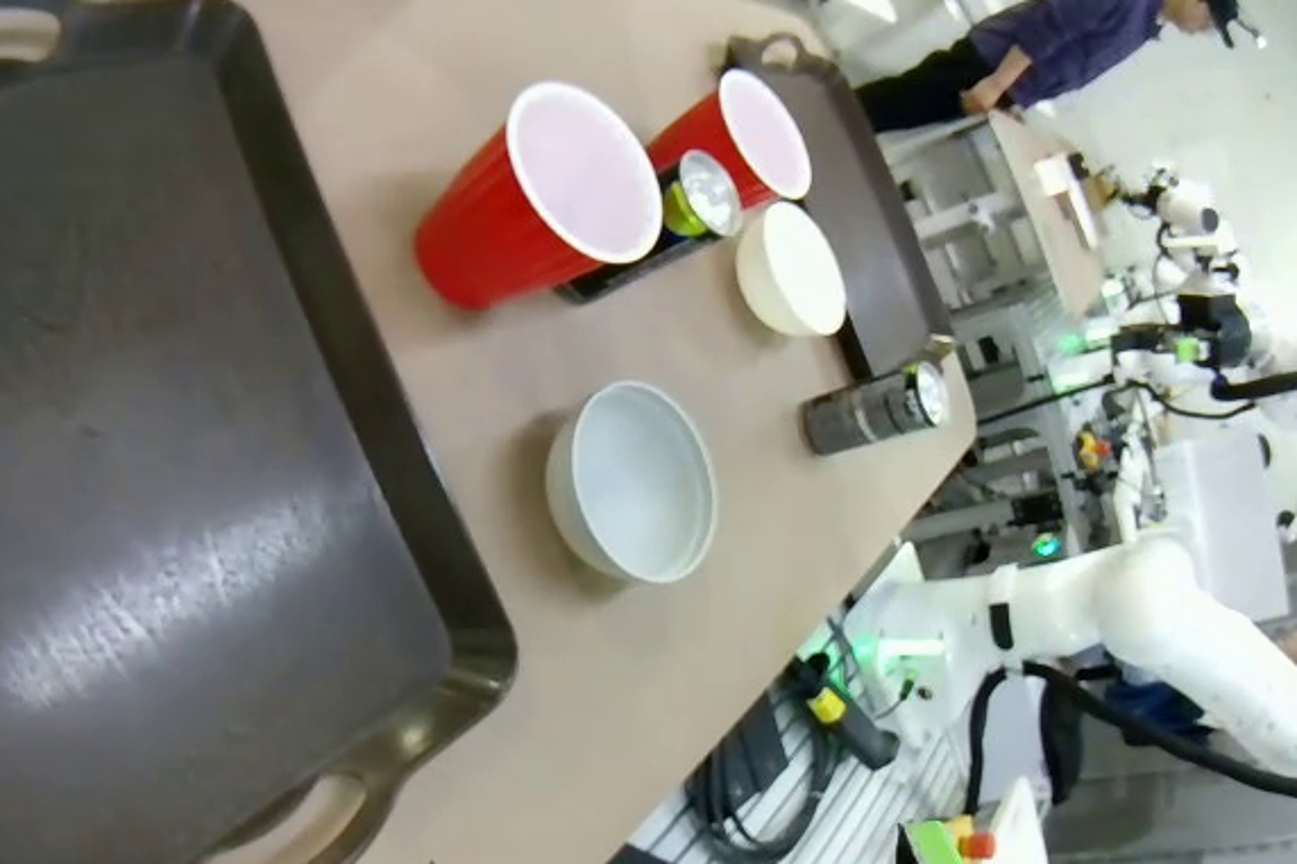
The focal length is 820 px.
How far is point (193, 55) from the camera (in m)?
0.313
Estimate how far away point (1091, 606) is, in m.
0.764
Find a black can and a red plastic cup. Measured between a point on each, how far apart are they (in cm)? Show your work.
Black can: pixel (858, 413), depth ≈ 61.5 cm
Red plastic cup: pixel (540, 230), depth ≈ 34.8 cm
Gap across the image ≈ 22.4 cm
Depth gap = 61.5 − 34.8 = 26.7 cm
Total distance = √(gap across the image² + depth gap²) = √(22.4² + 26.7²) = 34.9 cm
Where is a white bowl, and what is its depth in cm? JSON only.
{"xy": [626, 479], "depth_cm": 48.6}
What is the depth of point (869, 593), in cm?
96.2
